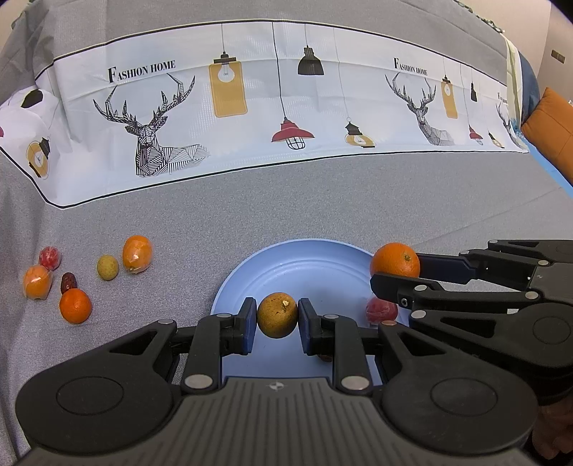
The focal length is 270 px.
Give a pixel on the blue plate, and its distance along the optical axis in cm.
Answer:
(307,258), 28.2 cm

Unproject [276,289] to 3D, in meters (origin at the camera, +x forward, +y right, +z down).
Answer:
(0.262, -0.003, 0.050)

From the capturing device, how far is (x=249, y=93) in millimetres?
439

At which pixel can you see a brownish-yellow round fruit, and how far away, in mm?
(277, 315), 137 mm

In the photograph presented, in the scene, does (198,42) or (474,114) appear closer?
(198,42)

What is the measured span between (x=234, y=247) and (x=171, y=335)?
22.1cm

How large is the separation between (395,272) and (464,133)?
721 mm

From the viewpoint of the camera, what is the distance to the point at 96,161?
1.231 feet

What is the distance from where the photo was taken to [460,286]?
0.905 ft

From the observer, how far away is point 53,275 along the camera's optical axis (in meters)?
0.245

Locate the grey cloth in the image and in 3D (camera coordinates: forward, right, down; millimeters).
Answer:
(286,200), at (361, 10, -52)

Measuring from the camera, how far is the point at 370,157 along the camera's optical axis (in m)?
0.452

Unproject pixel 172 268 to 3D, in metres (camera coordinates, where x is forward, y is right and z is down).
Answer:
(0.276, -0.118, 0.032)

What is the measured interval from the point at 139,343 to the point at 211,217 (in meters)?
0.263

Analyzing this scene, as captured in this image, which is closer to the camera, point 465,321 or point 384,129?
point 465,321

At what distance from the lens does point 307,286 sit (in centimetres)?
26.7

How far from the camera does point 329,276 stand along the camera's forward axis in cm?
27.6

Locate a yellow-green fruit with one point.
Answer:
[107,266]

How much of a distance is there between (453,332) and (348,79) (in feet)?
1.815

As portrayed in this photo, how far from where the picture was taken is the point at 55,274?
24.6 cm

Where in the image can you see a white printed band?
(250, 107)
